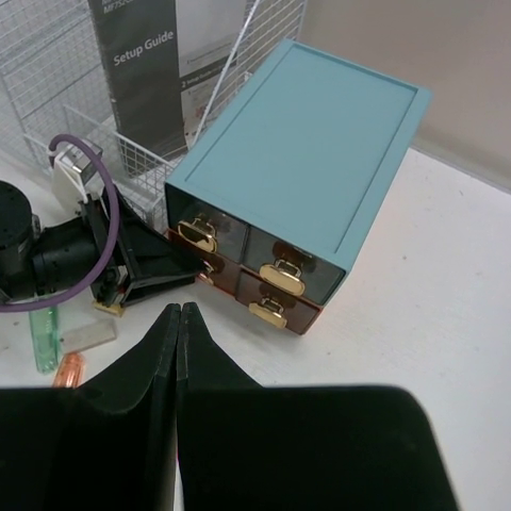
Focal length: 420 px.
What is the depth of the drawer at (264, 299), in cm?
40.4
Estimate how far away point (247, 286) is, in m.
0.409
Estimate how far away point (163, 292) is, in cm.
45.3
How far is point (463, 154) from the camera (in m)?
0.568
